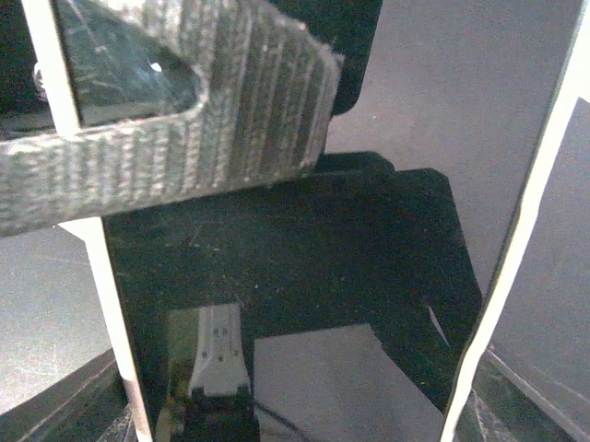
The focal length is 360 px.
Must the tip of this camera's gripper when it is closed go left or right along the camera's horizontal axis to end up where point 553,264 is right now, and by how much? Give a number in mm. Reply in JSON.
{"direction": "right", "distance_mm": 255}

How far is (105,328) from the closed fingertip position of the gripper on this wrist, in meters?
0.25

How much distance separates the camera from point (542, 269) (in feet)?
1.14

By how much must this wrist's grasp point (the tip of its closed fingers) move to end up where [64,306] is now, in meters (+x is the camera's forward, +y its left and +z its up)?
(0.198, 0.189, -0.036)

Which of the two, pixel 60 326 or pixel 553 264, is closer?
pixel 60 326

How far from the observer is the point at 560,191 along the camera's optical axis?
1.277 feet

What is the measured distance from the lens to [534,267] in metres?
0.35

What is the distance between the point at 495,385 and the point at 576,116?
0.51 m

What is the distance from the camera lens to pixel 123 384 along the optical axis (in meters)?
0.07

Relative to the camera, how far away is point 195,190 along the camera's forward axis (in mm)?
46

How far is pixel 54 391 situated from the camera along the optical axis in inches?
2.40

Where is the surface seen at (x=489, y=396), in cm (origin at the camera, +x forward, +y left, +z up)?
(7.4, -4.1, -3.6)

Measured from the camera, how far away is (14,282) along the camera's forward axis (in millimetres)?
297

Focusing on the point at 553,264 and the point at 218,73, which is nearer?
the point at 218,73

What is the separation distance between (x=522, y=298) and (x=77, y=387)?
37.2 centimetres

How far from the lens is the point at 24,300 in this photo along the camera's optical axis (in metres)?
0.29

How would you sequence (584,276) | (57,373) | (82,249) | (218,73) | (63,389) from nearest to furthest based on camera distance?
1. (218,73)
2. (63,389)
3. (57,373)
4. (82,249)
5. (584,276)

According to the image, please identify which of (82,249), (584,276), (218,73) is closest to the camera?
(218,73)

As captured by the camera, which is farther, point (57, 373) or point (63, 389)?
point (57, 373)

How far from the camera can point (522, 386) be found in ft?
0.21

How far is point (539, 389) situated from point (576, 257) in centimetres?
38.1

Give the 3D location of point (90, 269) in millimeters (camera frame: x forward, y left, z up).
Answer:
(307, 172, -41)

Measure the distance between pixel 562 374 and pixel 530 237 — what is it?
0.13 meters

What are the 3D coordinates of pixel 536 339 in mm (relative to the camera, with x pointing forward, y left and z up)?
(318, -219, -105)

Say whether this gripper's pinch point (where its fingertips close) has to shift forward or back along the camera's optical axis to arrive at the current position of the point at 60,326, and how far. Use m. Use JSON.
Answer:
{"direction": "forward", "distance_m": 0.191}

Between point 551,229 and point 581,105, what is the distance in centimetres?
19.9

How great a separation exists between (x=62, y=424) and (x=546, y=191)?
459mm
